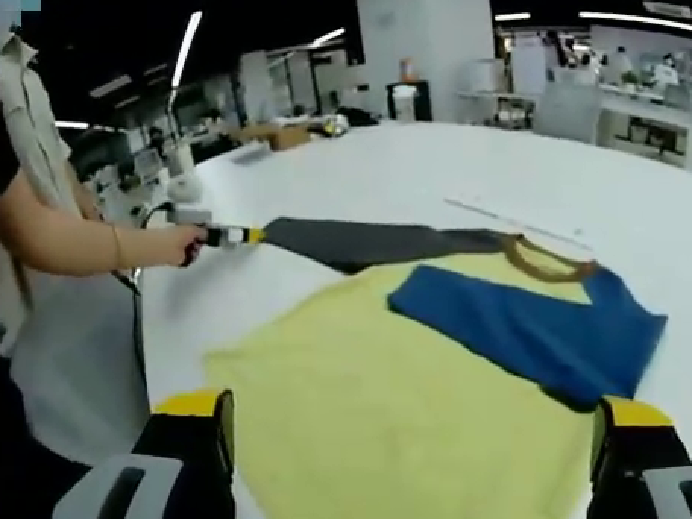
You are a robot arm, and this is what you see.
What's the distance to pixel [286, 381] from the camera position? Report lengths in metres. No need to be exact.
0.30
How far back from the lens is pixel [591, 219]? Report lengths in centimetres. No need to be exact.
41
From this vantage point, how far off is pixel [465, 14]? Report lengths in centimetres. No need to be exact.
237
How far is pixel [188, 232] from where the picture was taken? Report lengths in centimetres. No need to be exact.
45
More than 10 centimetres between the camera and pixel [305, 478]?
Yes.
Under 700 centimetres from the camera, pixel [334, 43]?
Yes.
